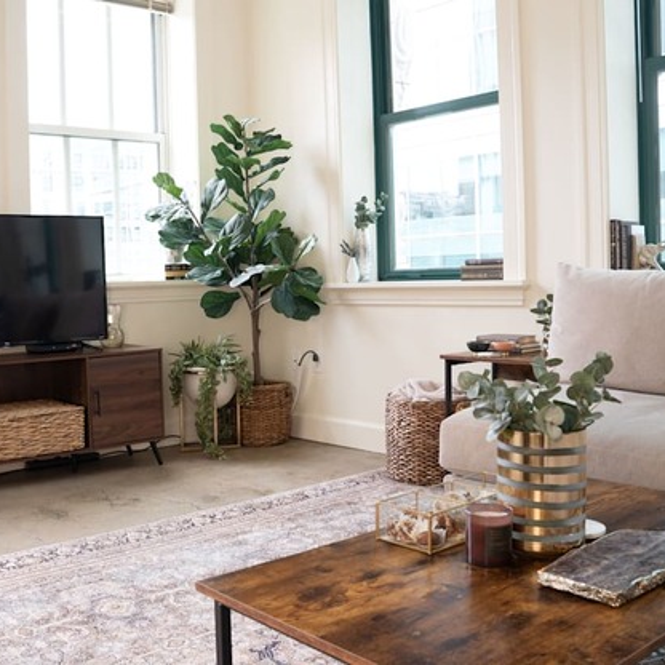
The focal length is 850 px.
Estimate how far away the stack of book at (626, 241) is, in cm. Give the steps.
Edges: (626, 220), (626, 269)
Actual span ≈ 21.0 cm
Span in the image = 269 - 220 = 49 px
Depth = focal length * actual span / span in the image = 850 * 21.0 / 49 = 364.3 cm
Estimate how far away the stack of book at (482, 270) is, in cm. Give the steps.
Edges: (460, 268), (503, 268)
Actual span ≈ 20.8 cm
Span in the image = 503 - 460 = 43 px
Depth = focal length * actual span / span in the image = 850 * 20.8 / 43 = 411.2 cm
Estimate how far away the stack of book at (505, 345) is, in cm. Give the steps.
Edges: (468, 343), (543, 345)
Actual span ≈ 30.9 cm
Span in the image = sqrt((543 - 468)^2 + (345 - 343)^2) = 75 px
Depth = focal length * actual span / span in the image = 850 * 30.9 / 75 = 350.2 cm
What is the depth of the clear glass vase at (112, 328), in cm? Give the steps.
Edges: (119, 304), (112, 347)
Actual span ≈ 23.7 cm
Span in the image = sqrt((119 - 112)^2 + (347 - 304)^2) = 44 px
Depth = focal length * actual span / span in the image = 850 * 23.7 / 44 = 457.8 cm
